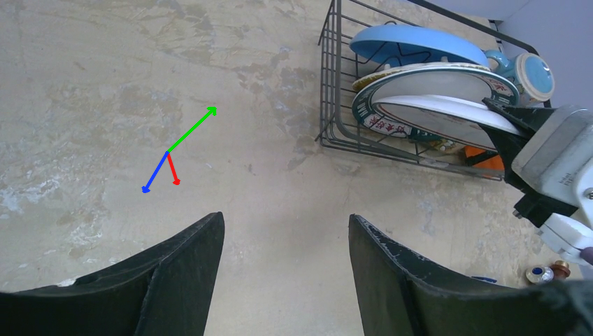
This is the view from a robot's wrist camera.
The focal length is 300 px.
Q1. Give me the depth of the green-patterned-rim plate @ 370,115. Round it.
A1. That's 0.45 metres.

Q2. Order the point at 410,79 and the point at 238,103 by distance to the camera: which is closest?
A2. The point at 410,79 is nearer the lens.

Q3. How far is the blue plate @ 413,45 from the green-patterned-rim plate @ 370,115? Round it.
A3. About 0.11 metres, straight-line.

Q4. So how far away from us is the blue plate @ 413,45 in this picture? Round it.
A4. I'd estimate 0.37 metres.

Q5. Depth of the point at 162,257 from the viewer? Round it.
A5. 0.09 metres from the camera.

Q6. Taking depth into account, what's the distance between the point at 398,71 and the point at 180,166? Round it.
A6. My estimate is 0.28 metres.

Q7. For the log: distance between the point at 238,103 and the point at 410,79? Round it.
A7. The distance is about 0.23 metres.

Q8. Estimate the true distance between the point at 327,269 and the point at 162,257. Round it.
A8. Around 0.34 metres, point to point.

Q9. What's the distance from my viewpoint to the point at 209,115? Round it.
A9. Depth: 0.40 metres.

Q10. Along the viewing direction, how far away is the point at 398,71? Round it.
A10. I'd say 0.35 metres.

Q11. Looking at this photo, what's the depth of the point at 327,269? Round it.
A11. It's about 0.41 metres away.

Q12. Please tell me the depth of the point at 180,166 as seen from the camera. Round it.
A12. Maybe 0.37 metres.

